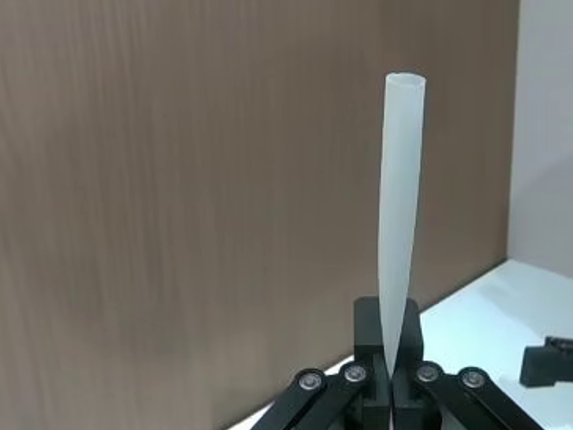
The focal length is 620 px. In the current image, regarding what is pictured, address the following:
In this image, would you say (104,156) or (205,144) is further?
(205,144)

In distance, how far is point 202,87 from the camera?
509mm

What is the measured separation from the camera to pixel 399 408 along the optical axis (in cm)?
15.2

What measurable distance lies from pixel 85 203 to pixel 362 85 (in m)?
0.30

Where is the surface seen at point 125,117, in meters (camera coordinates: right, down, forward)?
(-0.118, -0.073, 0.472)

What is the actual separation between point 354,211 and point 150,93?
27.7cm

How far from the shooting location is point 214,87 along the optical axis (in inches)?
20.36

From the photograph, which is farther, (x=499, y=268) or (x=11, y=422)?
(x=499, y=268)

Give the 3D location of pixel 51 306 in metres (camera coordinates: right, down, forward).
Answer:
(-0.168, 0.065, 0.473)

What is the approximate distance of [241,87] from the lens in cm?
53.4

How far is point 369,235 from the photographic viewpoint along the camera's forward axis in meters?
0.70

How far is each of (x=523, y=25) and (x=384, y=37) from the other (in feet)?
0.93

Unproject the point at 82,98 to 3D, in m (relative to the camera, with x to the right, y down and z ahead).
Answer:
(-0.141, -0.082, 0.448)

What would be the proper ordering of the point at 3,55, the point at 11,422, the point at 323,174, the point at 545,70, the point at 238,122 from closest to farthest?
the point at 3,55
the point at 11,422
the point at 238,122
the point at 323,174
the point at 545,70

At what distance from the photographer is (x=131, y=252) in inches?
19.90

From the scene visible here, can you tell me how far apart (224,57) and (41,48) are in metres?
0.14

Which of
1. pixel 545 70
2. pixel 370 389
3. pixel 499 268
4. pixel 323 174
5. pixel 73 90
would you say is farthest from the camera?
pixel 499 268

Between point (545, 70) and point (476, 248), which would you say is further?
point (476, 248)

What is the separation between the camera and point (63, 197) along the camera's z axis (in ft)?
1.50

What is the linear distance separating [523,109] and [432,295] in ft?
0.96

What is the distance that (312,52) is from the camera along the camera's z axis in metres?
0.58

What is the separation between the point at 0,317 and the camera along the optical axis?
45.0cm
